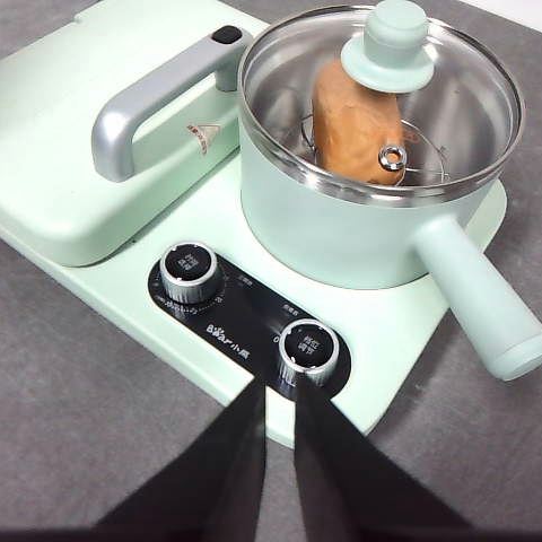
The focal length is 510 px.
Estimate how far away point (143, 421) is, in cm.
31.7
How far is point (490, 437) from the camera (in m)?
0.324
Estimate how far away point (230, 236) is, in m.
0.333
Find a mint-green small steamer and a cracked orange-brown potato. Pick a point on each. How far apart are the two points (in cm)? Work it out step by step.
Mint-green small steamer: pixel (346, 232), depth ≈ 27.2 cm
Cracked orange-brown potato: pixel (356, 119), depth ≈ 28.6 cm
Offset in the image plane ≈ 6.5 cm
Depth offset = 28.6 - 27.2 = 1.4 cm
Straight-line distance = sqrt(offset in the image plane^2 + depth offset^2) = sqrt(6.5^2 + 1.4^2) = 6.6 cm
